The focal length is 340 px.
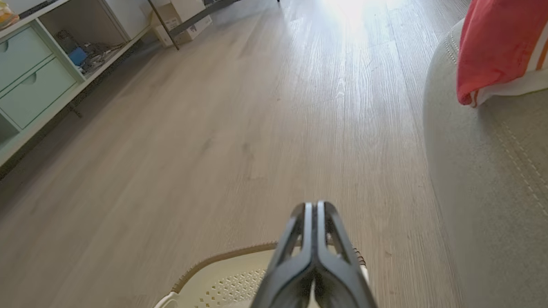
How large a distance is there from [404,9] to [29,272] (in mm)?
1578

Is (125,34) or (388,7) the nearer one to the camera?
(388,7)

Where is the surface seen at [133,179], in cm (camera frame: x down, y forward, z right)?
(8.8, 120.6, -46.8)

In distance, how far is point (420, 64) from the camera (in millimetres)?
997

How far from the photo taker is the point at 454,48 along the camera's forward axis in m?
0.357

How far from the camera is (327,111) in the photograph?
1.015 m

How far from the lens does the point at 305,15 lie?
1814mm

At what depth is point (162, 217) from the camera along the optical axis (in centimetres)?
96.4

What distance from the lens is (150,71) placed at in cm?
217.3

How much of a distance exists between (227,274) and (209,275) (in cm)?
2.8

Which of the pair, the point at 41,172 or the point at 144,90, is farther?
the point at 144,90

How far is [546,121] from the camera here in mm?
219

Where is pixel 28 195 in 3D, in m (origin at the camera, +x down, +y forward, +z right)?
(0.169, 1.477, -0.983)

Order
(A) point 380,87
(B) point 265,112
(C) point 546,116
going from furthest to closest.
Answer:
(B) point 265,112, (A) point 380,87, (C) point 546,116

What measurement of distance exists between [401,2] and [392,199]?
3.637 ft

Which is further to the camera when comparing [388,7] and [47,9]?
[47,9]

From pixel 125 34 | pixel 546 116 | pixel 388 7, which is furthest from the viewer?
pixel 125 34

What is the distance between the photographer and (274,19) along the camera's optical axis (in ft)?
6.518

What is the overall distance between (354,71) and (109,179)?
3.080 feet

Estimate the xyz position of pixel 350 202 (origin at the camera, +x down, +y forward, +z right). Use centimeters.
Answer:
(10.3, 71.0, 16.0)

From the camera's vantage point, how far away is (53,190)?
141.4 cm

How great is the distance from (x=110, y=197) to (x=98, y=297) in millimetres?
413

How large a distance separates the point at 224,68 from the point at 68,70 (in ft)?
2.518
